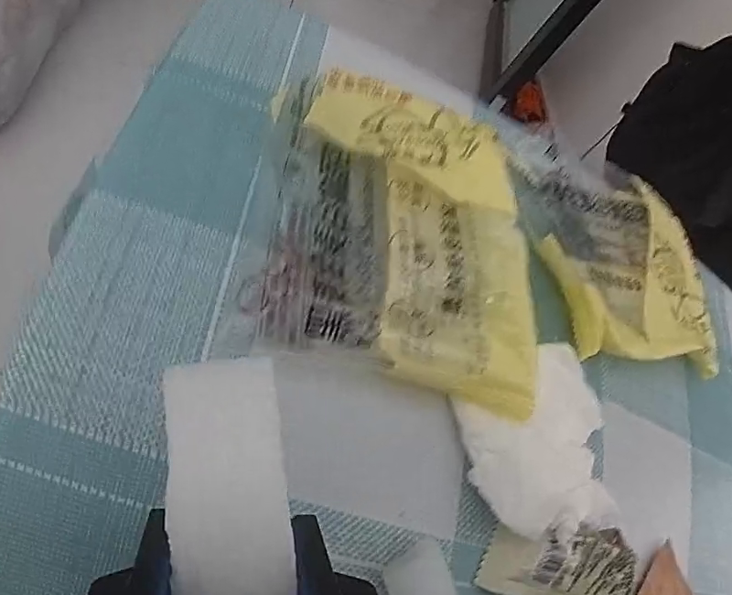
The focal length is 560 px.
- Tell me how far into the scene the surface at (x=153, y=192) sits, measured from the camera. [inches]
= 6.3
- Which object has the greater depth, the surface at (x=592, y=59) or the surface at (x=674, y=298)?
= surface at (x=592, y=59)
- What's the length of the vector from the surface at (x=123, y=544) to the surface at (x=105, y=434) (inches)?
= 1.1
